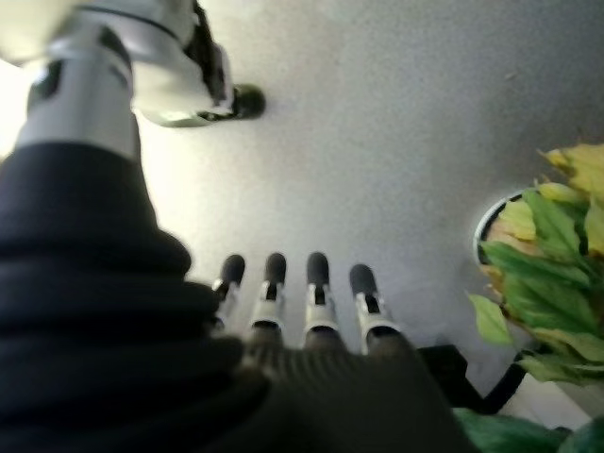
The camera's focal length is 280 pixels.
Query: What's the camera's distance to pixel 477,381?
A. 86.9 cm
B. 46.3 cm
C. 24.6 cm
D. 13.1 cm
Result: A
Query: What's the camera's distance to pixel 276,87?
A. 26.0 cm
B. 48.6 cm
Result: B
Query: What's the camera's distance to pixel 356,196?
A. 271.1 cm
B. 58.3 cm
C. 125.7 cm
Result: B
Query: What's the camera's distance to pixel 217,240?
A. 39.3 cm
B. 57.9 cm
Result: B
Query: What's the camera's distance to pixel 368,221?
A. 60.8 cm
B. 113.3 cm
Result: A
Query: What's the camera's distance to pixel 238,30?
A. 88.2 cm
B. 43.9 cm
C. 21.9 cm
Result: B
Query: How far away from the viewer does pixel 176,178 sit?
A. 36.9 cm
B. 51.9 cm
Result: B
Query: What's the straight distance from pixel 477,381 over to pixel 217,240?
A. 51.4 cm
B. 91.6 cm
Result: B
